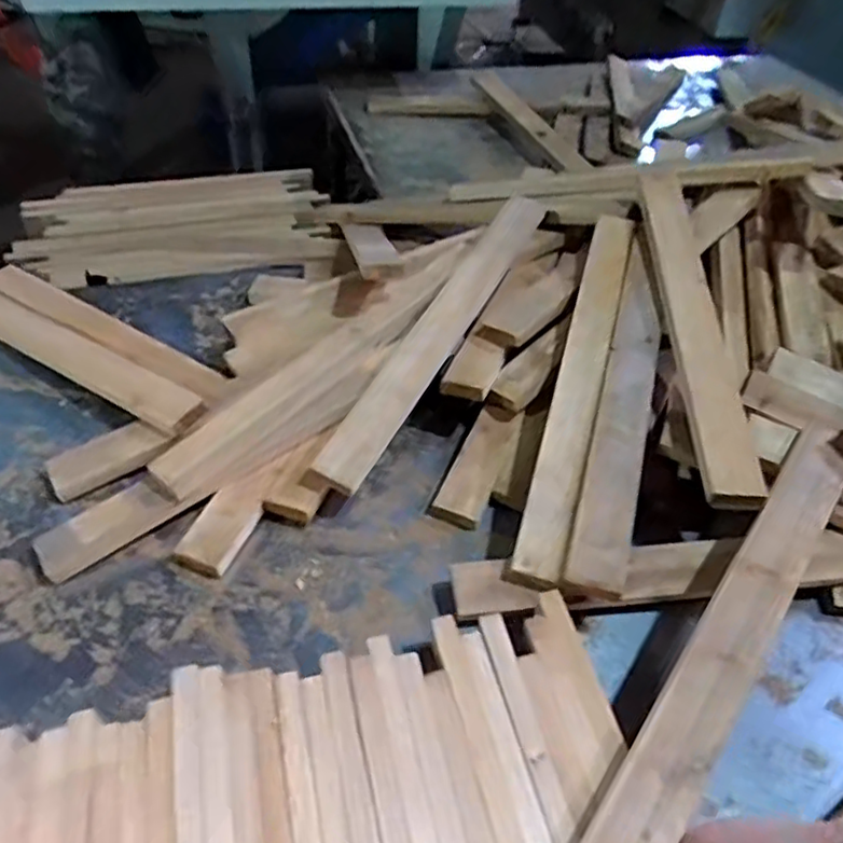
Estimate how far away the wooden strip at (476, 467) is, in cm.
77.7
